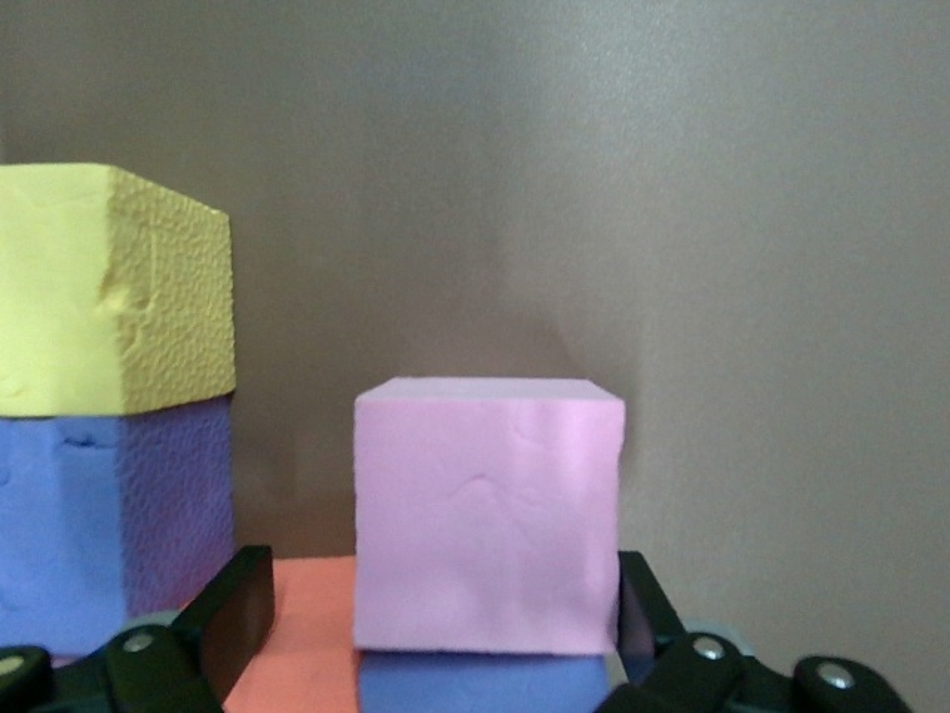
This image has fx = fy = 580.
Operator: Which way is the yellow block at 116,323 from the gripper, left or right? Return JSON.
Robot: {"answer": "left"}
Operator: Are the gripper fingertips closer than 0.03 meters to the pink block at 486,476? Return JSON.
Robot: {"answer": false}
